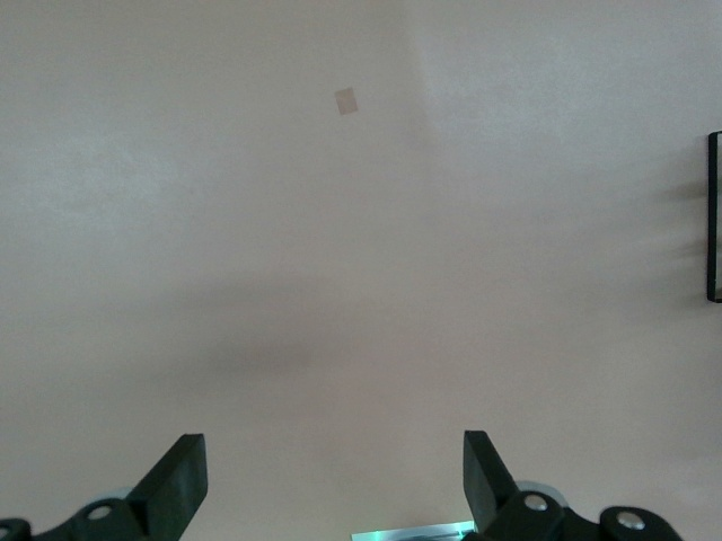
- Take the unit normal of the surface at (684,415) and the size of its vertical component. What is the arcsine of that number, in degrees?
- 90 degrees.
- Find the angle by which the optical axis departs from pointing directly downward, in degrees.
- 11 degrees.
